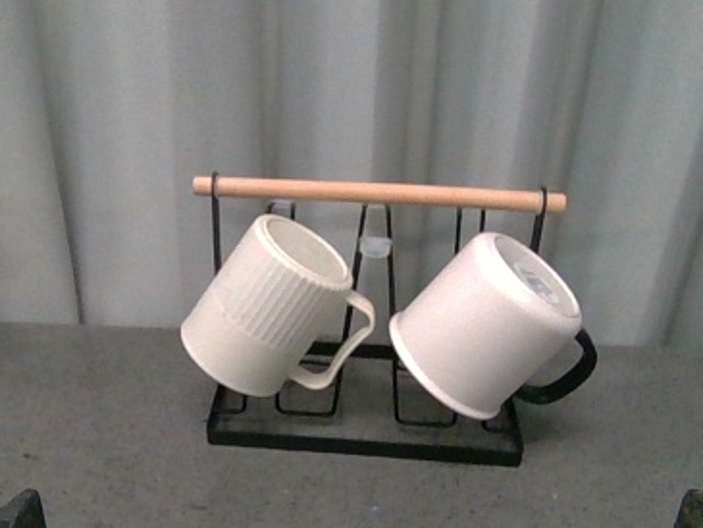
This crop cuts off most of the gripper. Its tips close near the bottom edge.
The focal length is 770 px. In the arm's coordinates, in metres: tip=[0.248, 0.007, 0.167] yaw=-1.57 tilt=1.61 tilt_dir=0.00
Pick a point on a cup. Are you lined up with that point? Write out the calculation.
Cup: at (284, 282)
Spot straight below the gripper: below the image
Offset right in the image ≈ -0.010 m
Offset up in the image ≈ 0.353 m
Image right, in the arm's axes = (cos(yaw), sin(yaw)) = (cos(-1.57), sin(-1.57)) = (0.001, -1.000)
Image up, in the arm's axes = (-sin(yaw), cos(yaw)) = (1.000, 0.001)
Move = offset right × image right + offset up × image up = -0.010 × (0.001, -1.000) + 0.353 × (1.000, 0.001) = (0.353, 0.010) m
New position = tip + move = (0.248, 0.007) + (0.353, 0.010) = (0.601, 0.017) m
Length of the move = √(0.353² + 0.010²) = 0.353 m
Lined up (within 0.02 m)? 0.353 ≥ 0.02, so no
